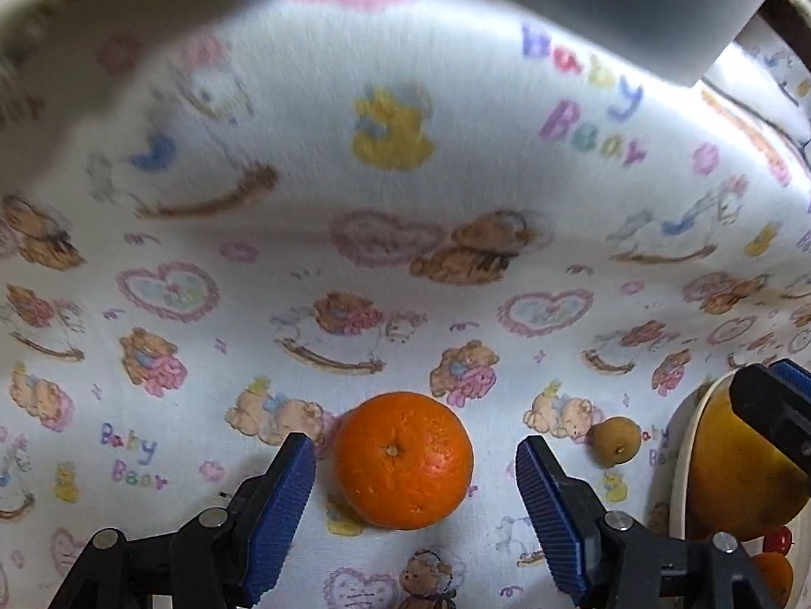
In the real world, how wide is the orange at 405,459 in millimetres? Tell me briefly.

About 46mm.

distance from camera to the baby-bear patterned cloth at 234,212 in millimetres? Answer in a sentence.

I'd estimate 82mm.

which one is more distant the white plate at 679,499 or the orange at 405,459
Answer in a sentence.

I think the white plate.

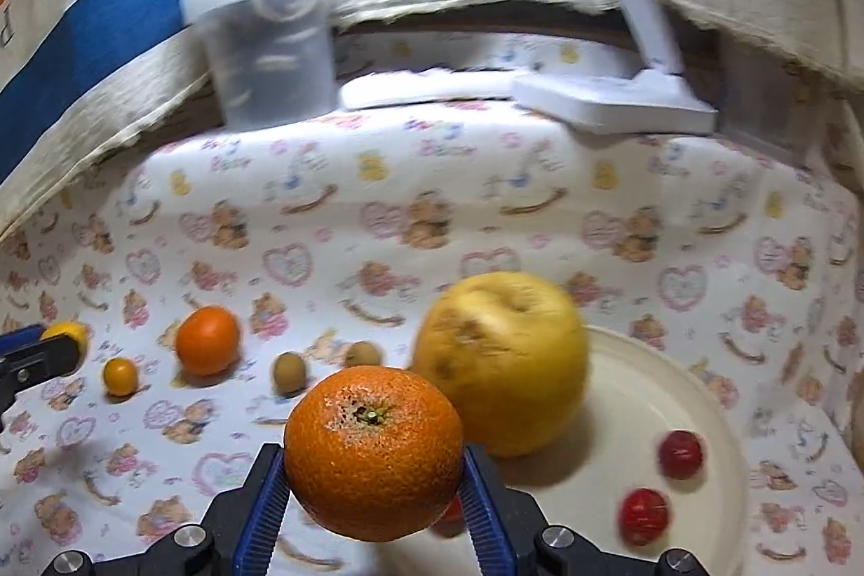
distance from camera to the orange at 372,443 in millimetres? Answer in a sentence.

I'd estimate 100mm.

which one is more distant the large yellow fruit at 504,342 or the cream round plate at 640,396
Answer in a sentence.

I think the cream round plate.

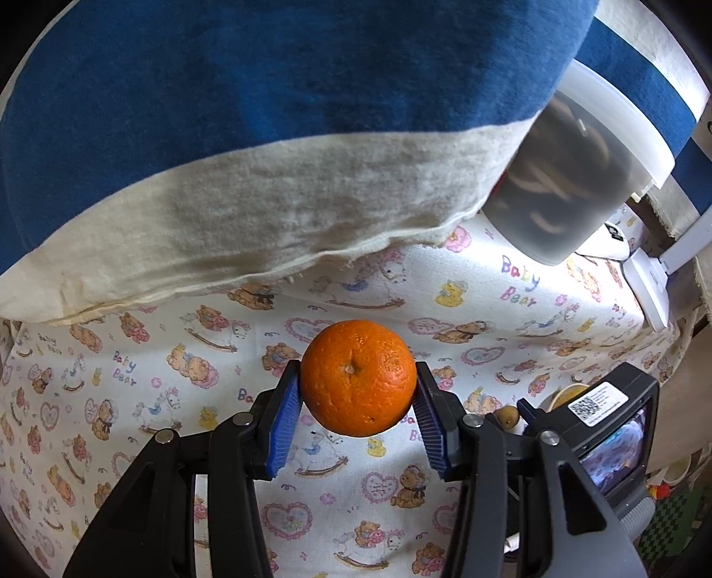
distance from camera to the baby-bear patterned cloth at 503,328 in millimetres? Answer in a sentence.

I'd estimate 157mm.

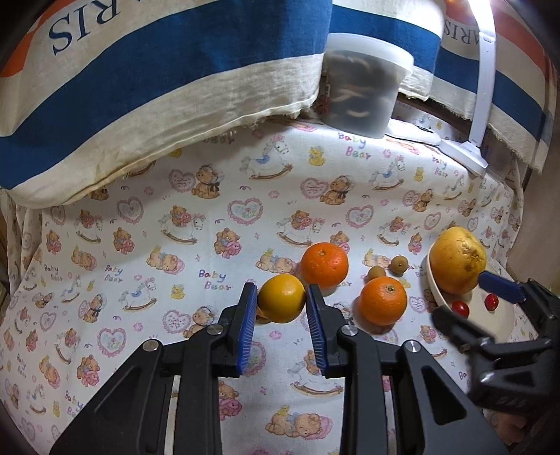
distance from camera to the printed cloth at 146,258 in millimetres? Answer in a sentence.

I'd estimate 219mm.

